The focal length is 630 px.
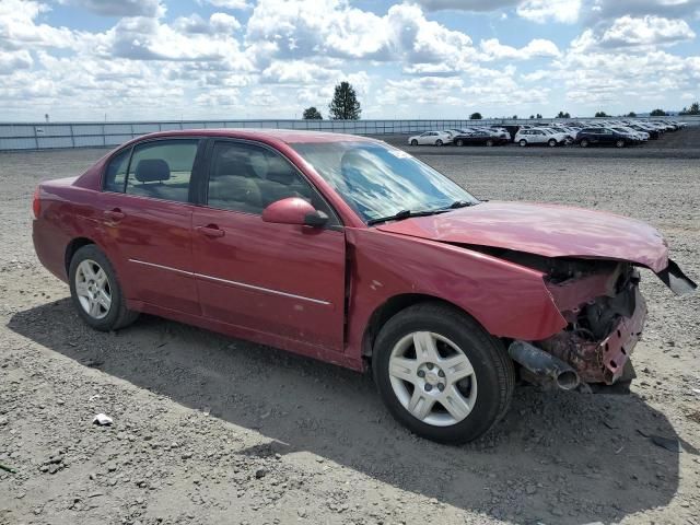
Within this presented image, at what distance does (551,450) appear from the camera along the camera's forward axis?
11.5 ft

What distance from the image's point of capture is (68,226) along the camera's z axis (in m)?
5.45

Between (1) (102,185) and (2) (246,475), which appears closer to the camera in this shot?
(2) (246,475)

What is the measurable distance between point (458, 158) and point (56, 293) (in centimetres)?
2642

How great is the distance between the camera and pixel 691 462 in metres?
3.36

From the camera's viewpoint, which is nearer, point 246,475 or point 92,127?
point 246,475

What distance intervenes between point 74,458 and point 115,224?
213cm

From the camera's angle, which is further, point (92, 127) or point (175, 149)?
point (92, 127)

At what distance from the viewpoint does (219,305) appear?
14.6 feet

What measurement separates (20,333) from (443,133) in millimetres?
43119

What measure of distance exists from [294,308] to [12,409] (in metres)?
1.92

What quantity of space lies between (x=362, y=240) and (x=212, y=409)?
4.89 ft

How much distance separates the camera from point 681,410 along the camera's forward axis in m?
3.91

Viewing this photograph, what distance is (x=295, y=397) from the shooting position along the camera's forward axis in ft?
13.7

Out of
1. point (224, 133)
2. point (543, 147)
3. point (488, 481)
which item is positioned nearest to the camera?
point (488, 481)

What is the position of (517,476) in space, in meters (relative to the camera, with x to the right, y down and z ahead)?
(0.87, 1.11, 3.25)

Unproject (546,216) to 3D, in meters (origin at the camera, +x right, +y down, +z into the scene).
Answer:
(1.27, -0.30, 4.04)

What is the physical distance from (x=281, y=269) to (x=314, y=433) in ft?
3.38

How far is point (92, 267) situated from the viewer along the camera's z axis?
211 inches

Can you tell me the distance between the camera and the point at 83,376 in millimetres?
4508

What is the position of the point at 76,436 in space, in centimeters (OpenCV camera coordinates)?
(-161, 102, 367)

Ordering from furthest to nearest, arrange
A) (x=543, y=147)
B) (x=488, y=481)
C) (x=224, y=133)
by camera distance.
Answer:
(x=543, y=147) → (x=224, y=133) → (x=488, y=481)

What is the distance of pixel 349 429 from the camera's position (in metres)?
3.76
